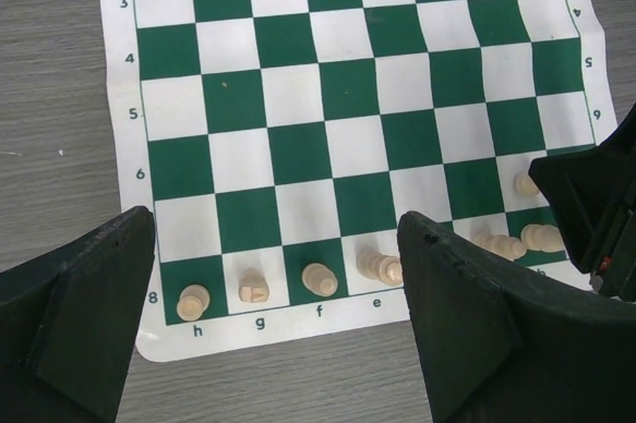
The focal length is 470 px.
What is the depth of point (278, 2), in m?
0.31
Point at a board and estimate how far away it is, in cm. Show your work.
Position in the image: (351, 74)
Edge pixels: (113, 132), (605, 75)
Apparent size = sqrt((605 - 113)**2 + (132 - 75)**2) = 495 px
Real size ~ 33.2 cm
Distance from the camera = focal length * real size / apparent size = 470 * 33.2 / 495 = 31.5 cm
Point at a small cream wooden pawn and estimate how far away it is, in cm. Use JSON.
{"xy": [319, 280], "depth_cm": 25.6}
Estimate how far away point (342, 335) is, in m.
0.29
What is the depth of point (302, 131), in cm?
29.8
